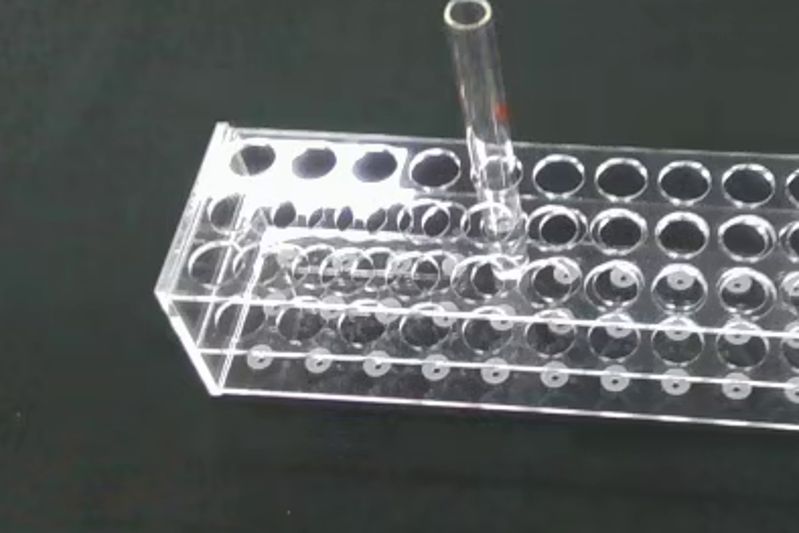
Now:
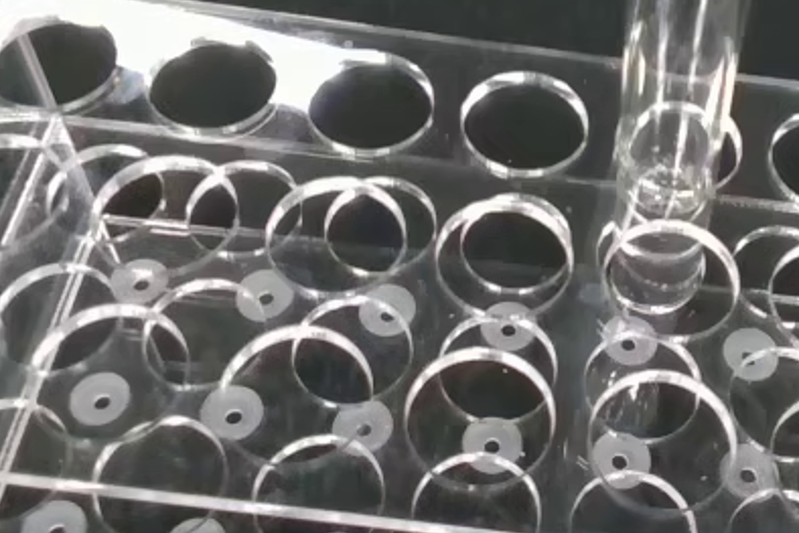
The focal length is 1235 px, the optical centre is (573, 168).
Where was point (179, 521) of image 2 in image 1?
[311, 347]
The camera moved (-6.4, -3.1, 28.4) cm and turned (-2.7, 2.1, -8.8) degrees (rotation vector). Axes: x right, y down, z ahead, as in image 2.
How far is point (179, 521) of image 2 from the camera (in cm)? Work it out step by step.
In image 1: (311, 347)
Lens distortion: small
Without the rotation = (311, 347) rotated by (2.7, -2.1, 8.8) degrees = (245, 244)
Disparity in y = 244 - 521 = -277 px
Pixels from centre = 244 - 168 = 76 px
Depth = (focal length * move down - pixels from centre * move ahead) / disparity = (1235 * (-3.1) - 76 * 28.4) / (-277) = (-3828.5 - 2158.4) / (-277) = -5986.9 / (-277) = 21.6 cm
